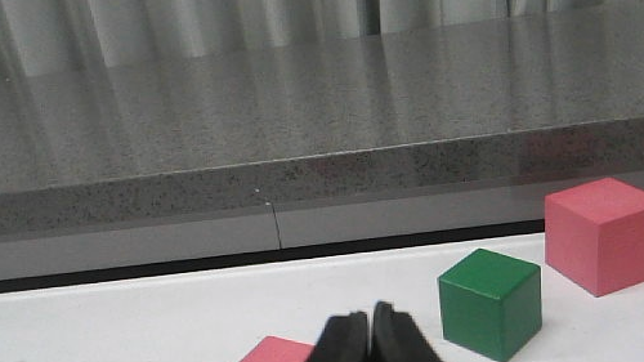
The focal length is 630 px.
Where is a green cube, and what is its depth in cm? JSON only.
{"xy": [488, 291], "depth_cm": 39.0}
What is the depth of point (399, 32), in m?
1.020
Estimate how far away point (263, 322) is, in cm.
47.8
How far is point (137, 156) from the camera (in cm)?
57.7
